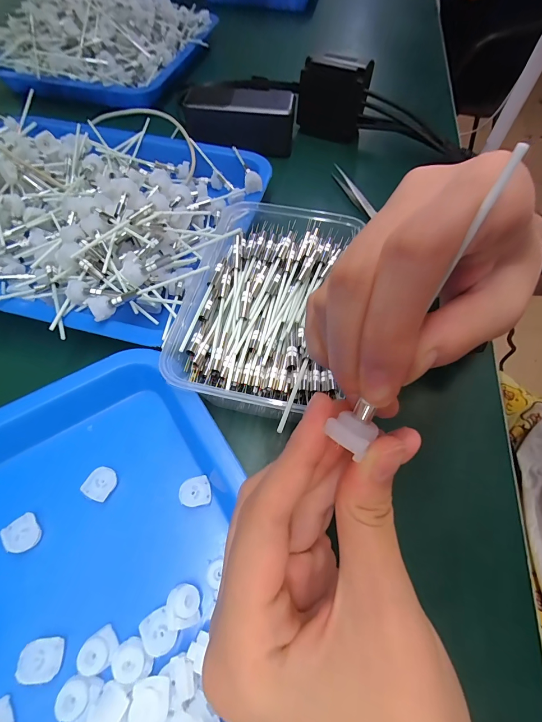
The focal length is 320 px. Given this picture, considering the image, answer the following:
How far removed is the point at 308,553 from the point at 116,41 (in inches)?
25.74

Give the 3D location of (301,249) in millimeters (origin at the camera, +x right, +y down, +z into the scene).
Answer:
(23, -85, 246)

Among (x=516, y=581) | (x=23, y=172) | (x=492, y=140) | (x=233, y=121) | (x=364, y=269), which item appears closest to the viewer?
(x=364, y=269)

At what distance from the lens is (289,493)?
96mm

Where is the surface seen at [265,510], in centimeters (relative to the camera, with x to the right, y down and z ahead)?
(-0.2, 4.4, 9.4)

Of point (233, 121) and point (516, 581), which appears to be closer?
point (516, 581)

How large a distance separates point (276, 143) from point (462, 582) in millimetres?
464

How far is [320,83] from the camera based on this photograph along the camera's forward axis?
0.40 m

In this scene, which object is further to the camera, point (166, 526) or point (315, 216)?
point (315, 216)

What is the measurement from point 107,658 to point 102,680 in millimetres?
10

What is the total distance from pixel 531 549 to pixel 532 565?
0.01 meters

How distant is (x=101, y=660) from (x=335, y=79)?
0.56m

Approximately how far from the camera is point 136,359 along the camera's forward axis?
0.736 feet

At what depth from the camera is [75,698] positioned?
15.1cm

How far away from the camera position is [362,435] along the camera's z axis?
99mm

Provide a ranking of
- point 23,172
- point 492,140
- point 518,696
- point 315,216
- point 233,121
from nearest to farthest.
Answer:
point 518,696, point 315,216, point 23,172, point 233,121, point 492,140

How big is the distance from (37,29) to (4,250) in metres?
0.40

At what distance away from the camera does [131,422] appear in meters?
0.23

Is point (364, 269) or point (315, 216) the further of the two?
point (315, 216)

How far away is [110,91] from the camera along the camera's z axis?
42.4cm

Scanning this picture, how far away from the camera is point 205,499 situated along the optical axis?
197 millimetres

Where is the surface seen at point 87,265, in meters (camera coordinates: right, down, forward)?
(-0.138, -0.072, 0.241)

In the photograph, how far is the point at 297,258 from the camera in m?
0.25
